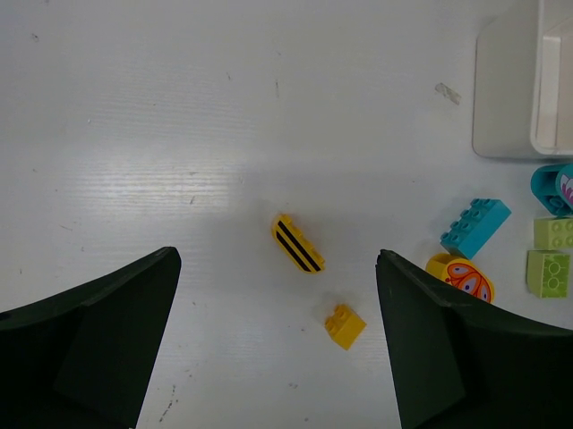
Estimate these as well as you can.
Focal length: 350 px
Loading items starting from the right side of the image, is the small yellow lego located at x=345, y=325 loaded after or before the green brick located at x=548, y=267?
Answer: after
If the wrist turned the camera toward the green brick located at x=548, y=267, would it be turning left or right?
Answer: right
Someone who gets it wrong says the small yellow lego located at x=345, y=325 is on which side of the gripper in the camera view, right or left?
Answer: left
